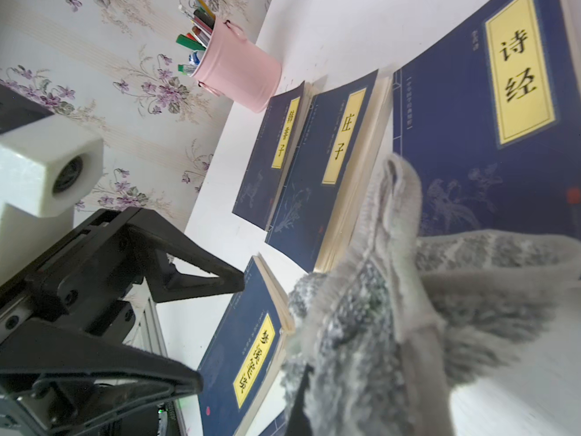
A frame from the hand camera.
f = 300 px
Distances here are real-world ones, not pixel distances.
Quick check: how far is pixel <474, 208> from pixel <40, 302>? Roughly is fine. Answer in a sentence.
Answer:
The direct distance between pixel <474, 208> and pixel <40, 302> works out to 240 millimetres.
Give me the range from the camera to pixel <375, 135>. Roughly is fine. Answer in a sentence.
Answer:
The z-distance from the camera to pixel <375, 135> is 271 millimetres.
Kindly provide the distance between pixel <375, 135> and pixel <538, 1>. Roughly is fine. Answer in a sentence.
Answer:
From pixel <375, 135> to pixel <538, 1> it is 140 millimetres.
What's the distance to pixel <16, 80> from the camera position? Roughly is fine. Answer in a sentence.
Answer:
In this image, the depth of pixel <16, 80> is roughly 561 millimetres.
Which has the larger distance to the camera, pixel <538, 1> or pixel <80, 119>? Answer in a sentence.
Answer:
Ranking pixel <538, 1> and pixel <80, 119> by depth, the farther comes out as pixel <80, 119>.
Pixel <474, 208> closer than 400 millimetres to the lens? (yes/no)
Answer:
yes
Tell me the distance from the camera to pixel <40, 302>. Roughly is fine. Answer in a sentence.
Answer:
The range from the camera to pixel <40, 302> is 162 millimetres.
